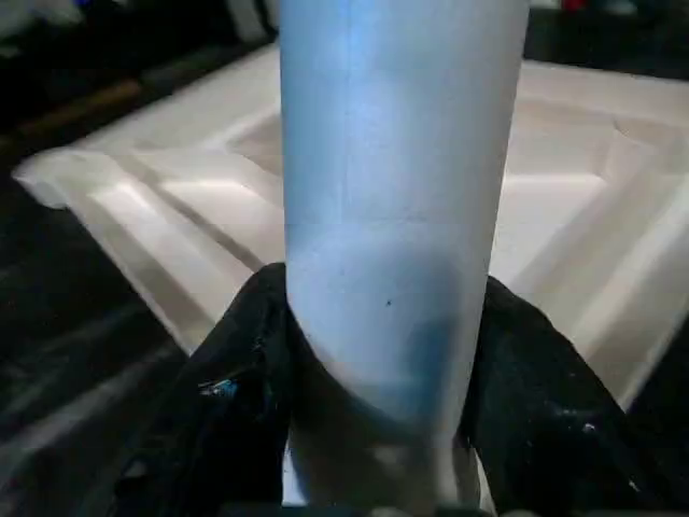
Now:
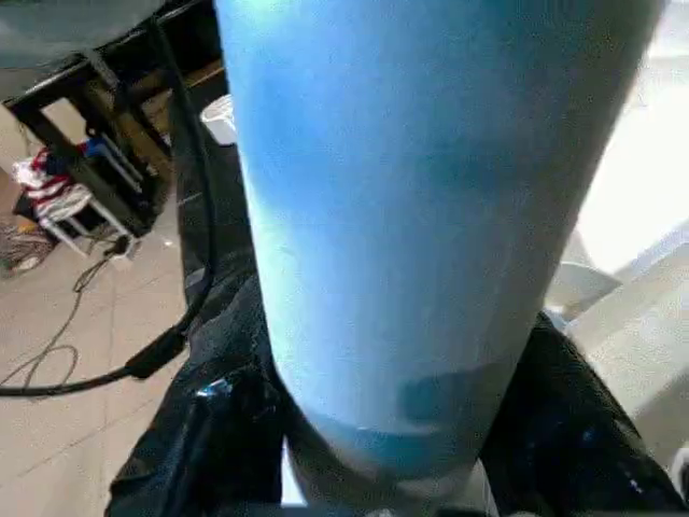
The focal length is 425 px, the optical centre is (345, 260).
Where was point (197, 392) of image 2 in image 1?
on the gripper
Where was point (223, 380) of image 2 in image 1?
on the gripper
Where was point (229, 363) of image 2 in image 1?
on the gripper
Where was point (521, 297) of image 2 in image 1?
on the gripper
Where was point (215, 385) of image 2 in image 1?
on the gripper
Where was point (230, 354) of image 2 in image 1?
on the gripper
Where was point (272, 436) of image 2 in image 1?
on the gripper
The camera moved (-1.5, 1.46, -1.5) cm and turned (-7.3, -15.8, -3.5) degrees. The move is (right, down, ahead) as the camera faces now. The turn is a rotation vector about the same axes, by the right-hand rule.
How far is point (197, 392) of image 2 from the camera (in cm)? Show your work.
Match in image 1: it moves with the camera, so can't triangulate
Estimated depth ≈ 6.5 cm
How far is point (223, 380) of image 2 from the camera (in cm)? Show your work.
Match in image 1: it moves with the camera, so can't triangulate
Estimated depth ≈ 6.8 cm
